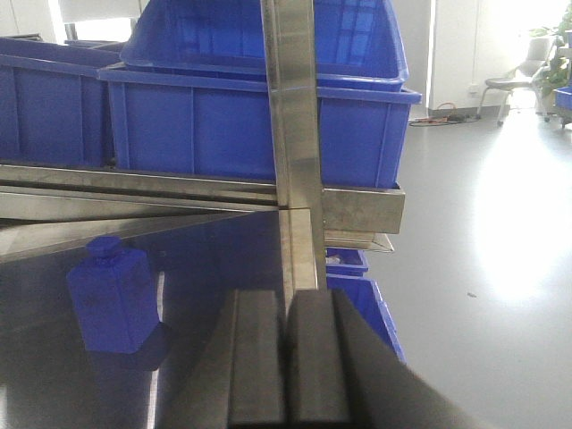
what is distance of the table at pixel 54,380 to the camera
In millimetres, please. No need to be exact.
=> 327
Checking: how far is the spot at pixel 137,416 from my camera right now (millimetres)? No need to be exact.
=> 291
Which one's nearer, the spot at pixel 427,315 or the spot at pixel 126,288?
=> spot at pixel 126,288
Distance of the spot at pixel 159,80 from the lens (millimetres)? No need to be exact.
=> 632
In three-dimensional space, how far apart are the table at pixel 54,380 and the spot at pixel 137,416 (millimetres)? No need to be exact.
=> 82
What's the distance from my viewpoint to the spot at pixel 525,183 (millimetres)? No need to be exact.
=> 2697
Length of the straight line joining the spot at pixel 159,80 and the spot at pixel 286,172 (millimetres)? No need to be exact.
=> 225
